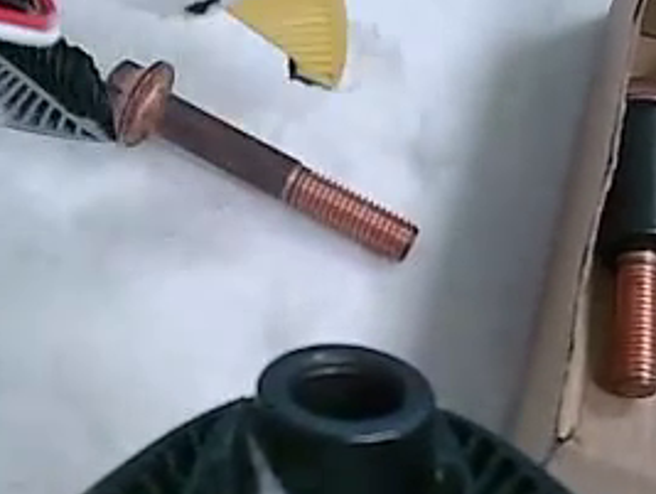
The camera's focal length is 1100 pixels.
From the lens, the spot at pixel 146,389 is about 22.0 cm away.
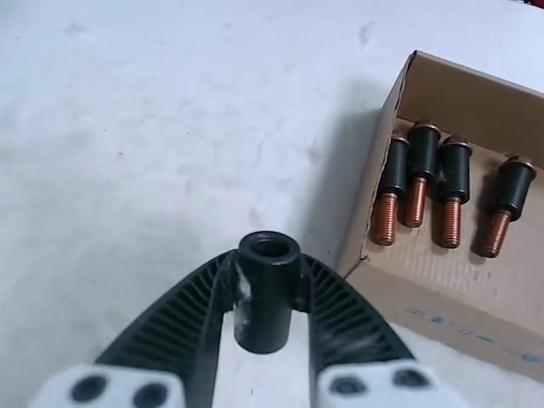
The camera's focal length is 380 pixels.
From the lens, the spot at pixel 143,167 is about 22.5 cm away.
